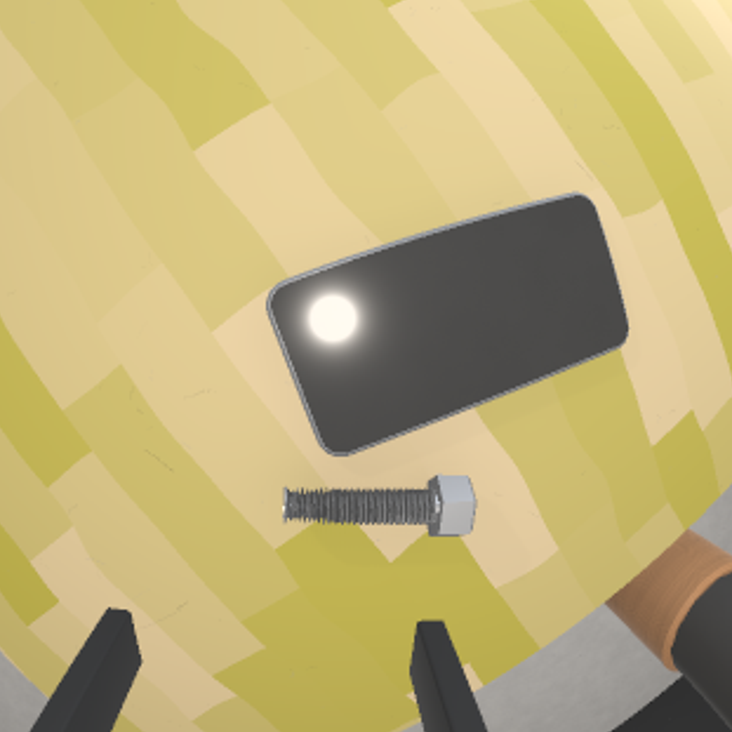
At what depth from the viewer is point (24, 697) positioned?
32.60 inches

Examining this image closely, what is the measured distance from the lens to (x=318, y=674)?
205mm

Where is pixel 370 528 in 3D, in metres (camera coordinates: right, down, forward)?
(0.003, 0.073, 0.200)

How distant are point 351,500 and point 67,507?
0.14 metres

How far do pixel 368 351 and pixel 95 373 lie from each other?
117 mm

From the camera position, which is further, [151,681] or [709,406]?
[709,406]

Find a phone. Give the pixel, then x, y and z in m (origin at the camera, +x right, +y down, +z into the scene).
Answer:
(448, 318), at (0.033, -0.019, 0.187)

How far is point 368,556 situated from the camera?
20.1 cm

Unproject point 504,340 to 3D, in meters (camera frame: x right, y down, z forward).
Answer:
(0.058, -0.012, 0.191)

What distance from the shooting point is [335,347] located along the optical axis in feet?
0.60

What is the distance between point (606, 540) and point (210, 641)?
0.22 meters

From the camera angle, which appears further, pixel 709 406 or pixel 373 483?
pixel 709 406

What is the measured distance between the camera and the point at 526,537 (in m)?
0.21

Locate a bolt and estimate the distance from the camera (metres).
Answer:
(398, 507), 0.182 metres

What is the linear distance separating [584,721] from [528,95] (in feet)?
5.49

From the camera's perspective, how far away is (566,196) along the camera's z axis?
18.9 centimetres

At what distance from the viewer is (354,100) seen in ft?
0.59

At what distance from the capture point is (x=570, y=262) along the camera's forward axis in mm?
192
